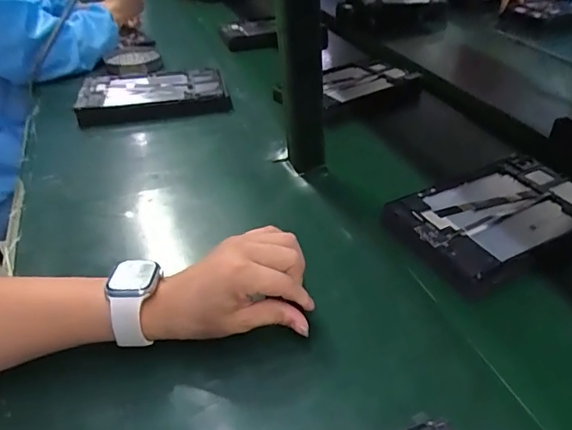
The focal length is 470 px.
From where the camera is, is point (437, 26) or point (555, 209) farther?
point (437, 26)

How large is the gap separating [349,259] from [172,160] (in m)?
0.330

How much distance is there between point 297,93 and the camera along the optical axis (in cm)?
85.6

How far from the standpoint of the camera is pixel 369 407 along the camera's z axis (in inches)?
15.24

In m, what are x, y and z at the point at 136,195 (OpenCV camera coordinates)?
(-0.190, -0.024, 0.624)

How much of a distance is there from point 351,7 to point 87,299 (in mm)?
1084

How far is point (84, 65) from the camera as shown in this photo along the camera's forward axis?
3.064 ft

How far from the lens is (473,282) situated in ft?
1.488

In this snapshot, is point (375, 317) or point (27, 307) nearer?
point (27, 307)

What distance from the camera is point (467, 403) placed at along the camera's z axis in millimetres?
366

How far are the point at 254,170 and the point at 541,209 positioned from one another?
1.235ft

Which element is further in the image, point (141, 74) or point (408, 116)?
point (141, 74)

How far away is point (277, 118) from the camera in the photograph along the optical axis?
79.2 cm

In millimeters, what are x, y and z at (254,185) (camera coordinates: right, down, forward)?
(-42, -39, 641)

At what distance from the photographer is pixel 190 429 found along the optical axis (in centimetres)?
37.1

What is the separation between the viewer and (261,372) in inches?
16.21

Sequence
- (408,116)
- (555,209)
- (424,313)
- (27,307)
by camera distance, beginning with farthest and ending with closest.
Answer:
(408,116), (555,209), (424,313), (27,307)

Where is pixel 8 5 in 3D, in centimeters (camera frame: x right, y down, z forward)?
(-44.2, -33.5, 79.6)

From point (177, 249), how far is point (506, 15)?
113.2 cm

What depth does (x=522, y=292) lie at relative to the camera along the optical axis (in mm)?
451

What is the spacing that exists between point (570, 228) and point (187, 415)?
1.434 ft

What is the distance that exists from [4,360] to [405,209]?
1.356 ft

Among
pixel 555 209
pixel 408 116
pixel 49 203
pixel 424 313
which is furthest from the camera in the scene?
pixel 408 116
